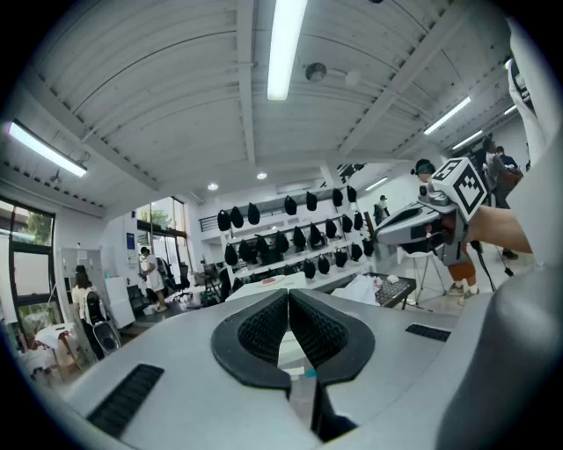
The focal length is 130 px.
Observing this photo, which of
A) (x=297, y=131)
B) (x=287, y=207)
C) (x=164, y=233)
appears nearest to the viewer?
(x=287, y=207)

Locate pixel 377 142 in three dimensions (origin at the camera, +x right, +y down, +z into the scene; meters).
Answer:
(2.260, -1.978, 2.549)

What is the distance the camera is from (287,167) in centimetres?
249.5

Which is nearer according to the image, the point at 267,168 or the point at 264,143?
the point at 264,143

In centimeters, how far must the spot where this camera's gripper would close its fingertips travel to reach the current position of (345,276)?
186.4

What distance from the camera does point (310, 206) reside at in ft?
5.809

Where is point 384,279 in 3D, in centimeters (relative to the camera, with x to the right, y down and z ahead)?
(95.0, 52.7, 103.6)

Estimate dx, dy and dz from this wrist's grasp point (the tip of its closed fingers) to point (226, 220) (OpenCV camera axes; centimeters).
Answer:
(-70.9, -9.7, 140.9)

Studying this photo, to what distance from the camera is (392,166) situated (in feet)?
13.106

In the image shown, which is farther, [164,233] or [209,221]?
[209,221]

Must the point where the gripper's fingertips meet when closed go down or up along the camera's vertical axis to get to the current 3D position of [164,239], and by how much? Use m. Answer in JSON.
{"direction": "down", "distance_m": 0.530}

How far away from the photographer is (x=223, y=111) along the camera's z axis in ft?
4.013

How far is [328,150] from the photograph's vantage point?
259.3 centimetres

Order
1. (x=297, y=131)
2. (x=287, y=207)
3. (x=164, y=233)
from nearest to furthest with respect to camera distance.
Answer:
(x=287, y=207) → (x=297, y=131) → (x=164, y=233)

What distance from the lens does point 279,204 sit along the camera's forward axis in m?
2.049

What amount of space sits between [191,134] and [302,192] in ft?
5.627

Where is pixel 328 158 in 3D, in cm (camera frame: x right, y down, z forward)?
(91.7, -137.4, 255.8)

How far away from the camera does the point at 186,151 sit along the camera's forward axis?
5.215 ft

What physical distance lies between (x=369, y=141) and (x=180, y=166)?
386.7 centimetres

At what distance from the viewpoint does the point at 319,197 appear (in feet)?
6.991

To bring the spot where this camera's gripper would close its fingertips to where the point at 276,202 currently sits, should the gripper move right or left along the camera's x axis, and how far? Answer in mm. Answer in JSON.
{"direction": "left", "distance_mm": 125}

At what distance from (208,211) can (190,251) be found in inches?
95.01

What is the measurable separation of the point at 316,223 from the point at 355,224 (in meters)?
0.616

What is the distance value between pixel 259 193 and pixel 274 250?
4648 mm

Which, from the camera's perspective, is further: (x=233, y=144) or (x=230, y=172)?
(x=230, y=172)

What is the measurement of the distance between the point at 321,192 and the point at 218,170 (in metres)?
1.855

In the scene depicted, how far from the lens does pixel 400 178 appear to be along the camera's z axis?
3882 mm
